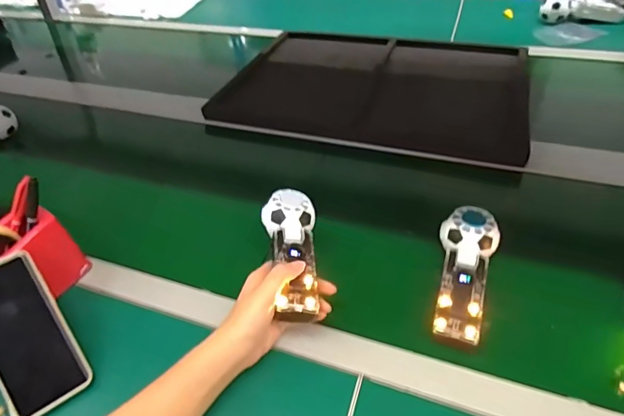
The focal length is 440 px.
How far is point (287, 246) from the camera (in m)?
0.481
